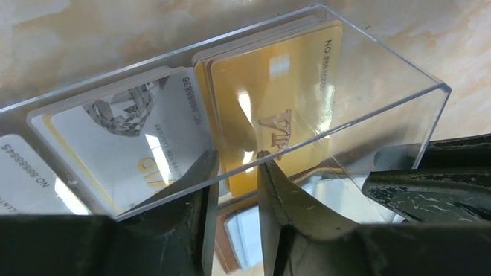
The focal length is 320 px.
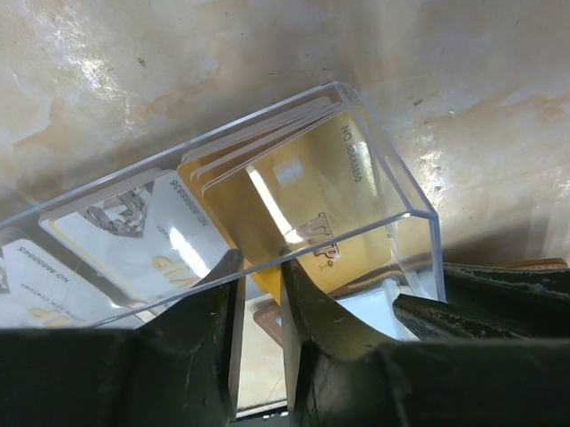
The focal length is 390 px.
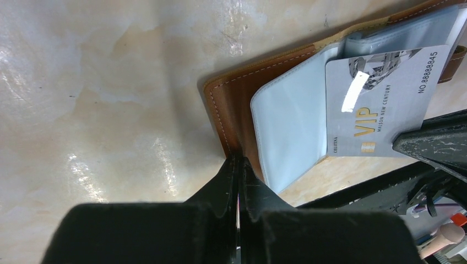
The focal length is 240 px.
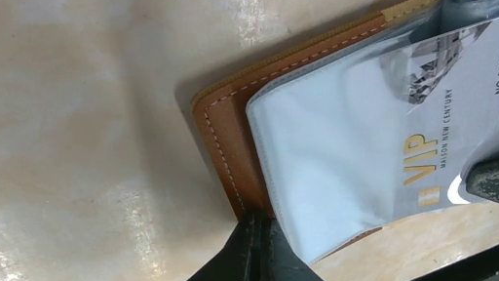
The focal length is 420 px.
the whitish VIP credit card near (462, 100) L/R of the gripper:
right
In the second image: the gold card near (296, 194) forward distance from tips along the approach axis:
0.011 m
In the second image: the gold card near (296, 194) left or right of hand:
right
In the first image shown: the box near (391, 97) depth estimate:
0.196 m
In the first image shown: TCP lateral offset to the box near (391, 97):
right 0.095 m
